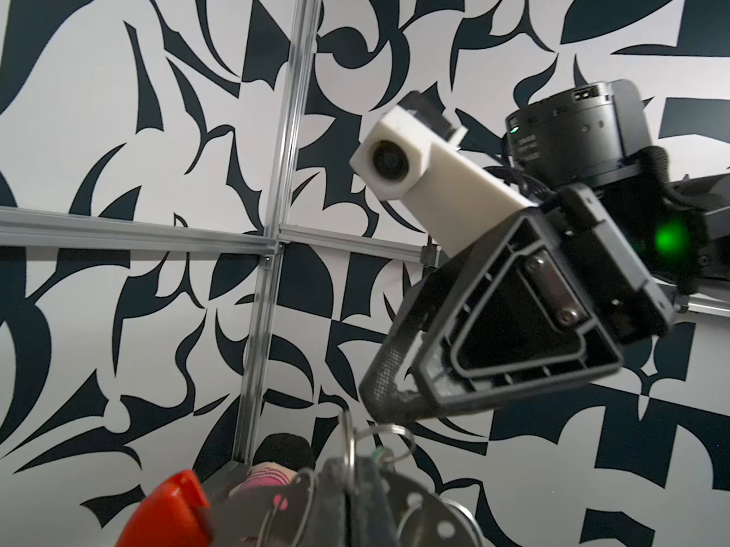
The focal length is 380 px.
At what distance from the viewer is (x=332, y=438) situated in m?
0.778

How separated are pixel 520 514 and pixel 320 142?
0.746 metres

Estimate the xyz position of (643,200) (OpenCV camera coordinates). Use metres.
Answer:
(0.161, -0.040, 0.230)

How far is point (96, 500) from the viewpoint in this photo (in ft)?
1.615

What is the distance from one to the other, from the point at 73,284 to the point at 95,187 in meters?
0.106

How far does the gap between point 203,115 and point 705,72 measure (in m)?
0.773

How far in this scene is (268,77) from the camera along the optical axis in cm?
70.0

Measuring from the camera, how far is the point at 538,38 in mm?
668

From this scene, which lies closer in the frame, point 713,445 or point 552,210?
point 552,210

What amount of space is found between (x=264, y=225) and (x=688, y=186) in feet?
2.207

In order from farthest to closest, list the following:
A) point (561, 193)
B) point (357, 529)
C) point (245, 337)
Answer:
1. point (245, 337)
2. point (561, 193)
3. point (357, 529)

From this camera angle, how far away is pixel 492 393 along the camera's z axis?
0.129 meters

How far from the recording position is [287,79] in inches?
29.85

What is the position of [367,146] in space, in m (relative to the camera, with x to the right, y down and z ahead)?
(0.001, -0.059, 0.186)

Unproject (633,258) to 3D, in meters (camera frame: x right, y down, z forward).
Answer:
(0.103, -0.006, 0.152)

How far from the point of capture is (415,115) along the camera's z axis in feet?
0.595

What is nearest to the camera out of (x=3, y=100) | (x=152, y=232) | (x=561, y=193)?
(x=561, y=193)

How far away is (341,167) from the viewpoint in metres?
0.766

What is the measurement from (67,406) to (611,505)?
0.811 m

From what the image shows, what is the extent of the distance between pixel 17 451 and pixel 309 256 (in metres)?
0.515

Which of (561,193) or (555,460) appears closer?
(561,193)

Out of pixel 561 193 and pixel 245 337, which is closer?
pixel 561 193

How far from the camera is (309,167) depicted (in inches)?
30.87
